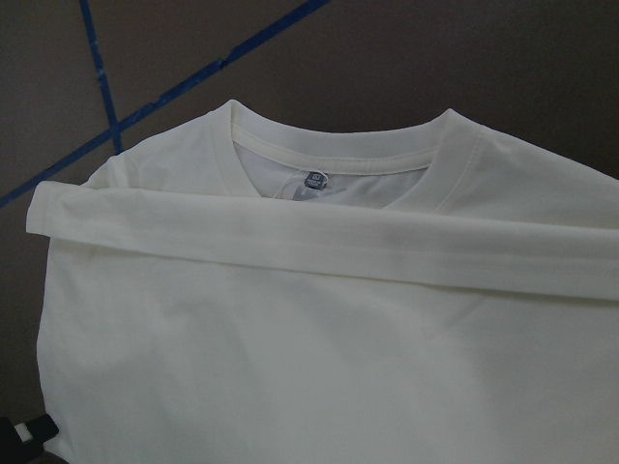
* **the surface at (351, 340)/the surface at (552, 196) farther from lens:** the surface at (351, 340)
* **the surface at (105, 102)/the surface at (475, 127) farther from lens:** the surface at (105, 102)
* **the surface at (146, 16)/the surface at (479, 278) farther from lens:** the surface at (146, 16)
* **line length the surface at (97, 348) to the surface at (475, 127):** 305 millimeters
* **the surface at (97, 348) observed depth:** 339 millimeters
* **3D distance between the surface at (351, 340) and the surface at (552, 196):** 127 millimeters
* **est. distance the surface at (105, 102) to the surface at (479, 278):** 363 millimeters
